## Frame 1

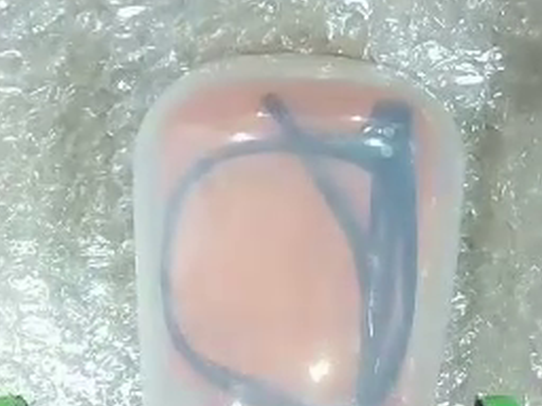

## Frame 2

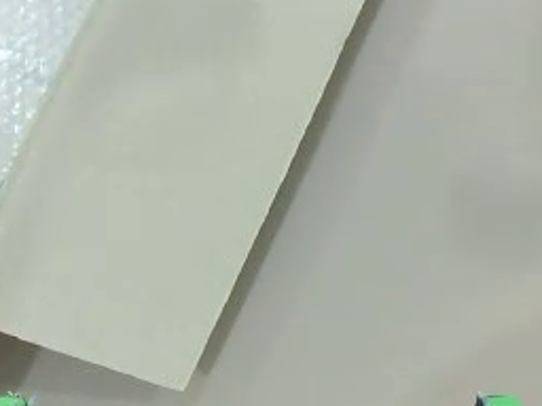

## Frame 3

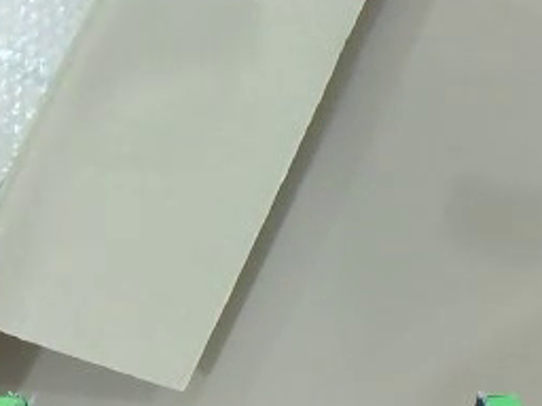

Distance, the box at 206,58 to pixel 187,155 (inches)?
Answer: 1.9
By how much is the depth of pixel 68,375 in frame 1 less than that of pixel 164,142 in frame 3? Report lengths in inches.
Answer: 7.5
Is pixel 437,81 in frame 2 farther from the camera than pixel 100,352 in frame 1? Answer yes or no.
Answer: yes
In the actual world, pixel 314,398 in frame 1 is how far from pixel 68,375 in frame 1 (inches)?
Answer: 2.3
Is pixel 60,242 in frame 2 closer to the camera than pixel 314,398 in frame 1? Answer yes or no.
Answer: no
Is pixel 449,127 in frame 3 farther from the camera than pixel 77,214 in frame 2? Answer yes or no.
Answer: yes
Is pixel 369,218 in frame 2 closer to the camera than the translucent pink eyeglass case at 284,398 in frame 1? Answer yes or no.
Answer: no
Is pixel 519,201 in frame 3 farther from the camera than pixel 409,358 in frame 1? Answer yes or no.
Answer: yes
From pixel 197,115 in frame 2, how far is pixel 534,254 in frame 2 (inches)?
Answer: 7.8
